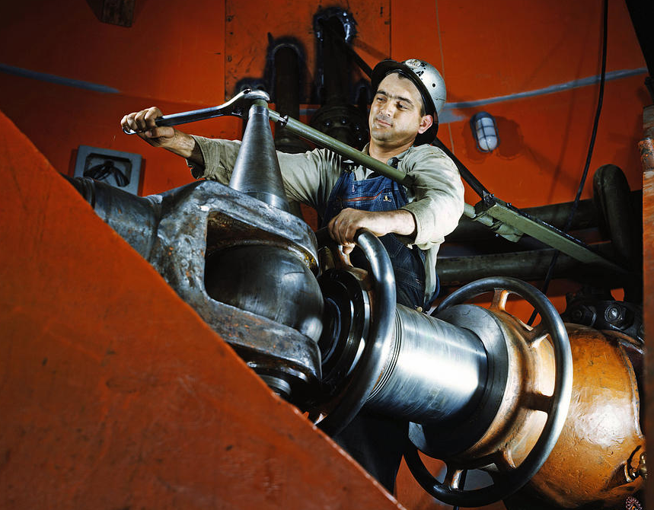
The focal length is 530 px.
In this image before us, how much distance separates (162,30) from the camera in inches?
103

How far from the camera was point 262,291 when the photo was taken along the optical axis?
2.39 ft

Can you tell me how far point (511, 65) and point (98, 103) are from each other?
209 cm

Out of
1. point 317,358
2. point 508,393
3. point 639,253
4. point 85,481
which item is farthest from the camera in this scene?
point 639,253

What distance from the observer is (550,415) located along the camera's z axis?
1066 millimetres

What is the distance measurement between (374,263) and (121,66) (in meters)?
2.12

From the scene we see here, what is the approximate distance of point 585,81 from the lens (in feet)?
8.96

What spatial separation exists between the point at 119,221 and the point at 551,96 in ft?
8.78

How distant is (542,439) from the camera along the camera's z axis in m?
1.05

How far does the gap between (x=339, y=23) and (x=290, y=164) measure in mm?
1426

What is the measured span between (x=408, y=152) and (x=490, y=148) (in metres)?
1.07

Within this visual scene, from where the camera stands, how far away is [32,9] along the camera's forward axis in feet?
7.78

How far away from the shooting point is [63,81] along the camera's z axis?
2.39 meters

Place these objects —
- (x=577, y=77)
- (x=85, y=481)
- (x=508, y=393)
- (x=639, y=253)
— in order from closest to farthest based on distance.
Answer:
1. (x=85, y=481)
2. (x=508, y=393)
3. (x=639, y=253)
4. (x=577, y=77)

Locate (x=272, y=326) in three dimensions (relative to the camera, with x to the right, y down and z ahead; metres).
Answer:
(-0.07, 0.10, 0.71)

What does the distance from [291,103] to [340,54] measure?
43 centimetres

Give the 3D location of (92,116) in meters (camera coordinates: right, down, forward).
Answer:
(-1.06, -0.63, 2.40)

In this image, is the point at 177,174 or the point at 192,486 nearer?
the point at 192,486

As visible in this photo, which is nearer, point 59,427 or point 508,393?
point 59,427

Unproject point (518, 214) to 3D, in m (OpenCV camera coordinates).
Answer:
(0.78, -0.17, 2.17)

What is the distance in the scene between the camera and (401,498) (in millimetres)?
2064

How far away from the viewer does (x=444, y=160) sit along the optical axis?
5.52ft

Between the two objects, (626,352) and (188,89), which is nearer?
(626,352)
